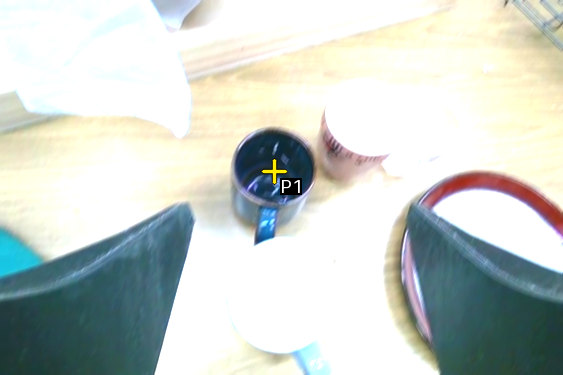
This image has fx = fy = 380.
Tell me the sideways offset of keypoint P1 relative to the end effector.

31 mm left

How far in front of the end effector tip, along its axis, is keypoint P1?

136 mm

